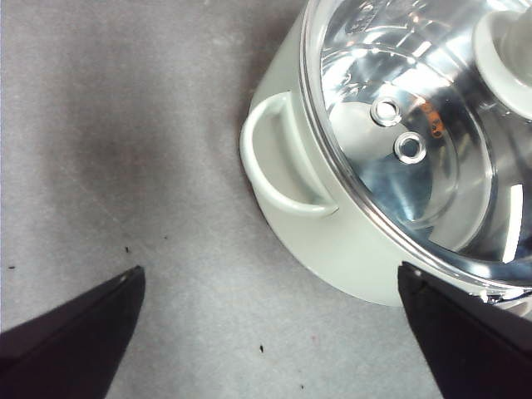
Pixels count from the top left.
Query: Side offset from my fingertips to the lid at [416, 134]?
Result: 5.4 in right
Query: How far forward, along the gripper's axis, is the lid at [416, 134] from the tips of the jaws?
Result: approx. 9.6 in
